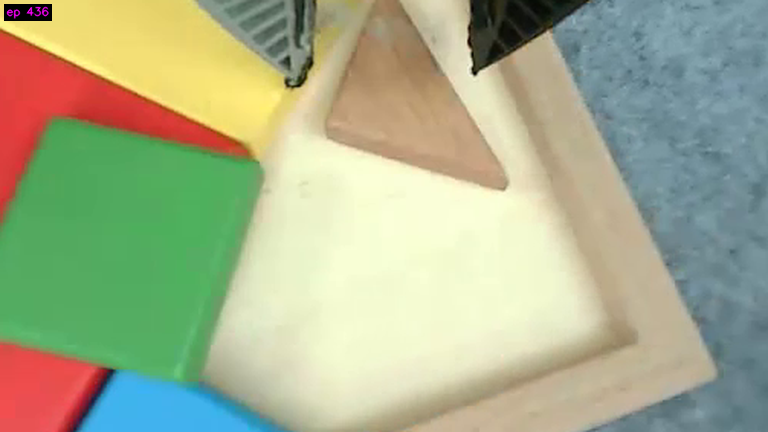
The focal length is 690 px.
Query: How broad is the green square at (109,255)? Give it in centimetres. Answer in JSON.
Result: {"estimate_cm": 3.6}
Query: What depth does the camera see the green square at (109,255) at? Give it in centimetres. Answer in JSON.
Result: {"estimate_cm": 10.8}
